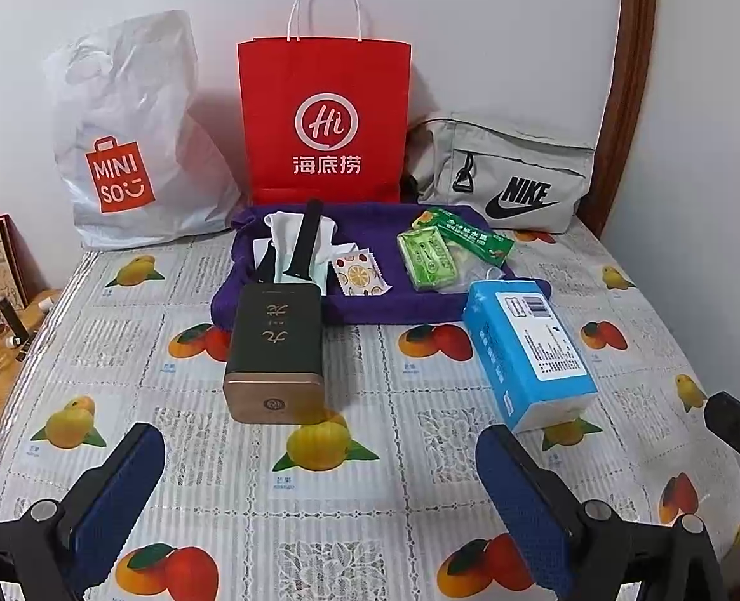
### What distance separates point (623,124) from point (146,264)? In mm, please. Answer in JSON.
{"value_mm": 926}

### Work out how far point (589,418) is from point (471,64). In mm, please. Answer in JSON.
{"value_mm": 578}

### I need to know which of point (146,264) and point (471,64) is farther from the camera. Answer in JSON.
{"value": "point (471,64)"}

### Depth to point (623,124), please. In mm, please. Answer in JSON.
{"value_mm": 638}

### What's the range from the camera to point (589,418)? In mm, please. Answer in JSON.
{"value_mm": 360}

